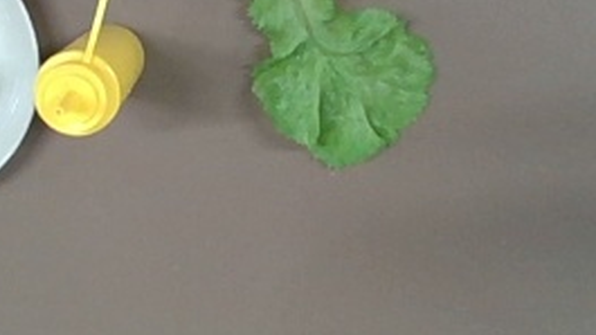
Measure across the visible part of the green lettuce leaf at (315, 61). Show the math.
True size ≈ 9.4 cm
Endpoints: (269, 116), (358, 12)
Size in pixels = √((358 − 269)² + (116 − 12)²) = 137 px
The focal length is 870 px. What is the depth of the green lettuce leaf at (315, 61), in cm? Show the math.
Distance = focal length × true size / size in pixels = 870 × 9.4 / 137 = 59.7 cm
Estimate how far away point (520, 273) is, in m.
0.63
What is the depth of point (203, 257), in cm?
63.5
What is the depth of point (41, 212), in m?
0.63
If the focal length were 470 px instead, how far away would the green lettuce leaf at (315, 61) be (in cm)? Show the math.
Distance = focal length × true size / size in pixels = 470 × 9.4 / 137 = 32.2 cm
